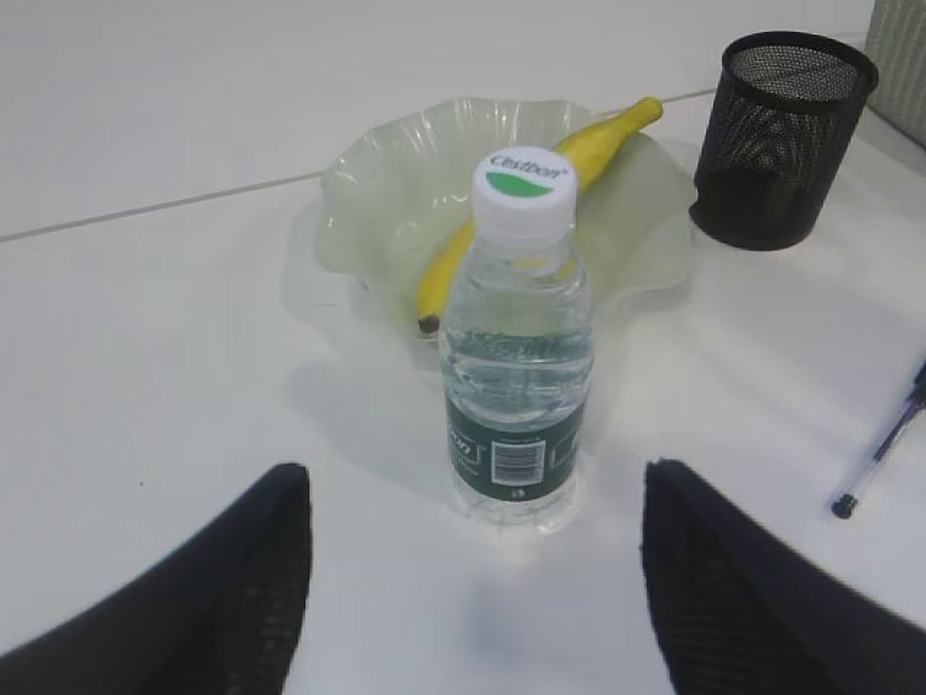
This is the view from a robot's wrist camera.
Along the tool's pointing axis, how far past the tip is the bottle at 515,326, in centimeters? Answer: 12.3 cm
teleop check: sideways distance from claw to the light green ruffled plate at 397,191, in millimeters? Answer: 47 mm to the left
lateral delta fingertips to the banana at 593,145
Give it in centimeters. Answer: 7.4 cm to the right
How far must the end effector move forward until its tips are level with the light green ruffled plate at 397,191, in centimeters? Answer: 35.3 cm
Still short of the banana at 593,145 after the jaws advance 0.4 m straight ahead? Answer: no
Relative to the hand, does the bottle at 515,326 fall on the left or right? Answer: right
